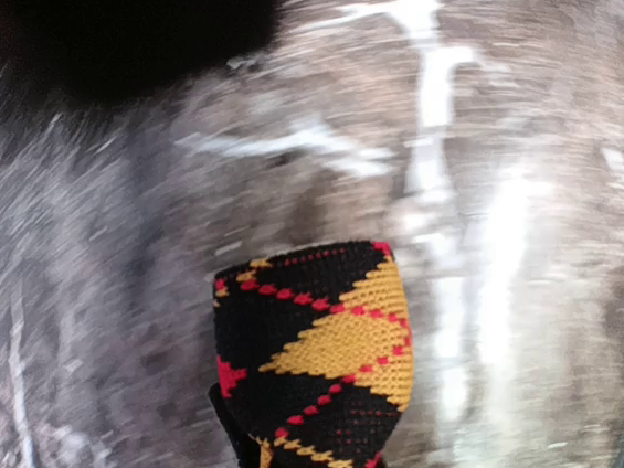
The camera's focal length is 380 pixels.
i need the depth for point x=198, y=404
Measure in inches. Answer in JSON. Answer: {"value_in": 4.3}
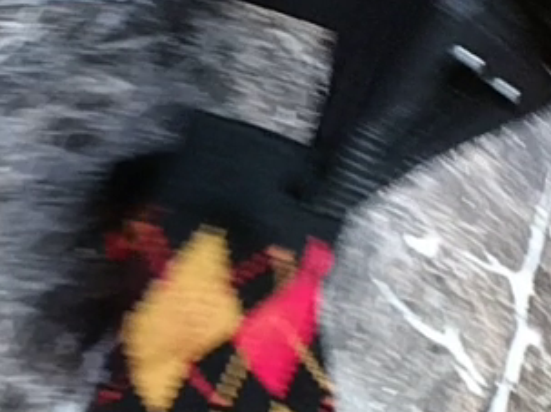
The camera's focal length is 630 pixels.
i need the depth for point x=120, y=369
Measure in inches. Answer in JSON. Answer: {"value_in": 6.8}
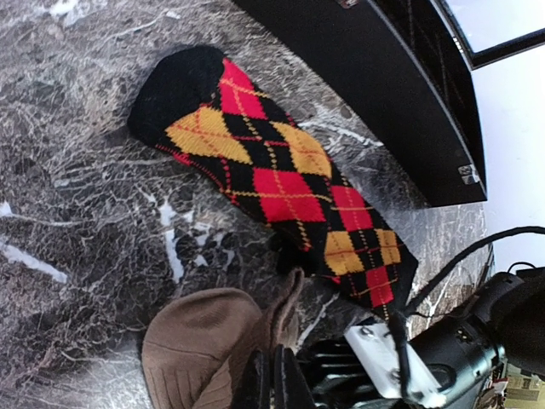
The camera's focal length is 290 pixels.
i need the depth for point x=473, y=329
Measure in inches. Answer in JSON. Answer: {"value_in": 5.6}
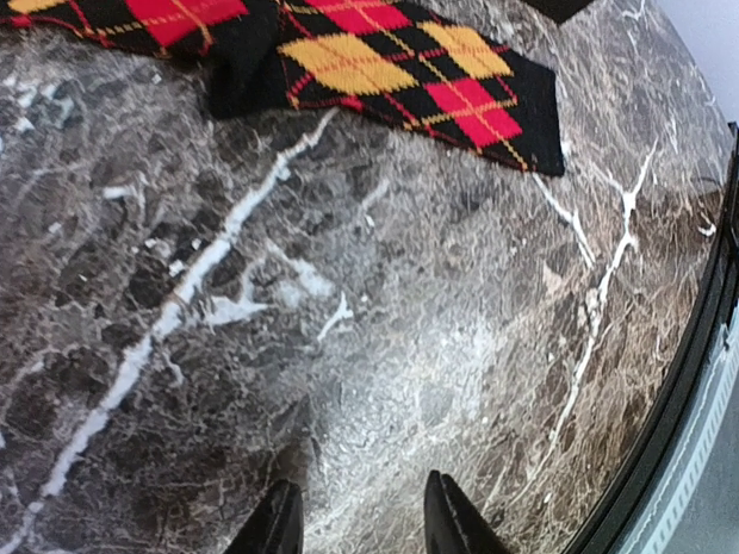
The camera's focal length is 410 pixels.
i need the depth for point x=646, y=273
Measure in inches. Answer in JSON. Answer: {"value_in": 8.9}
